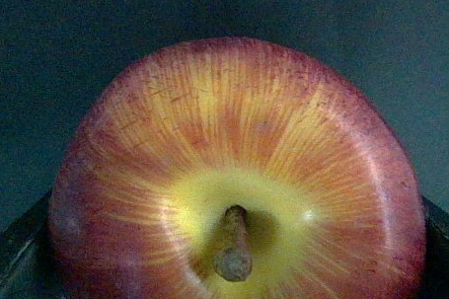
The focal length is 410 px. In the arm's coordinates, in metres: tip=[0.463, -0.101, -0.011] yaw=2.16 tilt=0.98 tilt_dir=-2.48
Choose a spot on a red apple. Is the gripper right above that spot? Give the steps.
Red apple: pixel (235, 201)
Spot straight below the gripper: (230, 195)
Gap right in the image ≈ 0.002 m
Gap up in the image ≈ -0.008 m
Image right, in the arm's axes = (cos(yaw), sin(yaw)) = (cos(2.16), sin(2.16)) = (-0.556, 0.831)
Image up, in the arm's axes = (-sin(yaw), cos(yaw)) = (-0.831, -0.556)
Move = gap right × image right + gap up × image up = 0.002 × (-0.556, 0.831) + (-0.008) × (-0.831, -0.556) = (0.006, 0.006) m
Goal = tip + move = (0.463, -0.101) + (0.006, 0.006) = (0.469, -0.095) m
Length of the move = √(0.006² + 0.006²) = 0.008 m
Lined up (within 0.02 m)? 0.008 < 0.02, so yes
